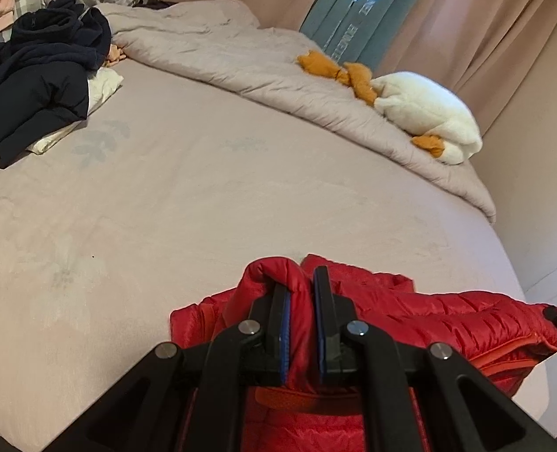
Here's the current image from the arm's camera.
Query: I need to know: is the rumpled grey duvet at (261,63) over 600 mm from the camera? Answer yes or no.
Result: Yes.
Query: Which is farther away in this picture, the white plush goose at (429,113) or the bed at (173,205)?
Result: white plush goose
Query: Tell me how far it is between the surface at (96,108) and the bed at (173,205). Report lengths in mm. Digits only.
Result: 304
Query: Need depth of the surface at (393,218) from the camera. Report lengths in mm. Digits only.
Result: 563
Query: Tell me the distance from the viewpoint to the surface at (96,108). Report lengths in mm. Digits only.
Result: 419
